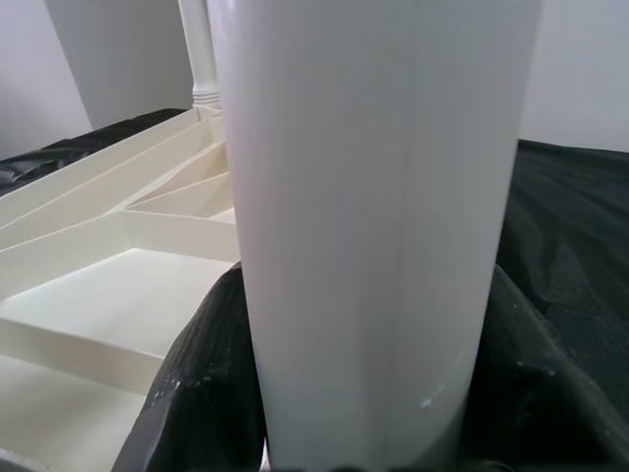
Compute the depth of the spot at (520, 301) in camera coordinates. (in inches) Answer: 2.4 inches
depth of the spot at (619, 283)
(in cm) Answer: 20.2 centimeters
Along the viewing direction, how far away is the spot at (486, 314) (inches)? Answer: 2.4 inches
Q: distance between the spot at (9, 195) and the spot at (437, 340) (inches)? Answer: 13.7 inches
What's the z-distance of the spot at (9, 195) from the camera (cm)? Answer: 29.7 centimeters
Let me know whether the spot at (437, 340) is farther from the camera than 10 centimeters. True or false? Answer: false
